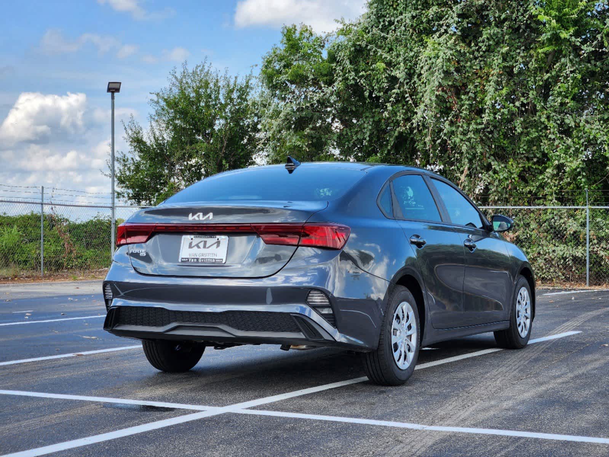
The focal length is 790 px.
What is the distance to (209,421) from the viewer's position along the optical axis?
4.52 m

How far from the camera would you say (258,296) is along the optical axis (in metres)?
5.00

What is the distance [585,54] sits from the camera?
768 inches

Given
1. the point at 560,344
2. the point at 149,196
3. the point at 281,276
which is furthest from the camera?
the point at 149,196

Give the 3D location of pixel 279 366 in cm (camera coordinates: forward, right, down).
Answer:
(660, -21, 116)

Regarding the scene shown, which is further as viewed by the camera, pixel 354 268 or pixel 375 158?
pixel 375 158

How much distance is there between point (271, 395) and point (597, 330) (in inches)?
212

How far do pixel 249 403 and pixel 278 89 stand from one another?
21837 mm

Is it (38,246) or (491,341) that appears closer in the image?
(491,341)

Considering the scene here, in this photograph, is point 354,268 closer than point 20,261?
Yes

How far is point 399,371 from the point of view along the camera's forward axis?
563cm

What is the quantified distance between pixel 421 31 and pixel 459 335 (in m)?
17.3

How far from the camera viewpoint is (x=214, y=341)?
5297 millimetres

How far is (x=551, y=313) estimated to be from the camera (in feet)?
37.8

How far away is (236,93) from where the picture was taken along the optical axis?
45281mm

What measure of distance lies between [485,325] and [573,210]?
44.0ft

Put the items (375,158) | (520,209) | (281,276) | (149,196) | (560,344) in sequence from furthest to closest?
(149,196)
(375,158)
(520,209)
(560,344)
(281,276)

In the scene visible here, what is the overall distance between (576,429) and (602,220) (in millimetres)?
15639

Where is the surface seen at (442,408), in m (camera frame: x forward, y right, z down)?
(4.90, 0.85, 1.12)

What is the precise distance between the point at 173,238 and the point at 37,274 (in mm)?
16430

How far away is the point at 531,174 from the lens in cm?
2112

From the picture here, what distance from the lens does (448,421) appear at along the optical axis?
4.54 m

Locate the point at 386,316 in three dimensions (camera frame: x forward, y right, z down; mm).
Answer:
(5395, 562, 602)
